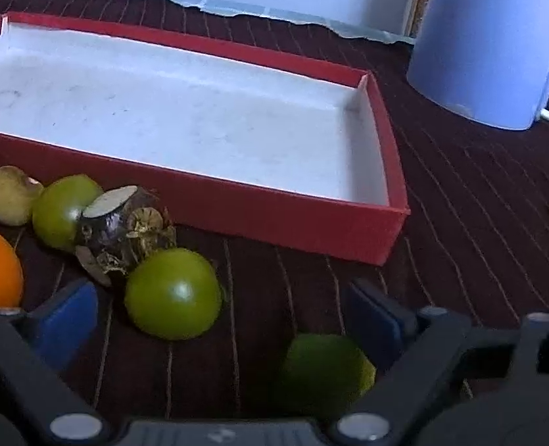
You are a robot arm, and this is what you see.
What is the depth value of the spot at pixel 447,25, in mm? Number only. 417
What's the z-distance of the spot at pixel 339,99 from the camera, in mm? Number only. 363
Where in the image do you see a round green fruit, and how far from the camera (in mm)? 173,293, 161 mm
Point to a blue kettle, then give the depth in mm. 505,13, 379 mm
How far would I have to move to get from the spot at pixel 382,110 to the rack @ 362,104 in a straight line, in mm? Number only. rack not found
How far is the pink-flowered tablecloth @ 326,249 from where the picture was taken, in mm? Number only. no pink-flowered tablecloth visible
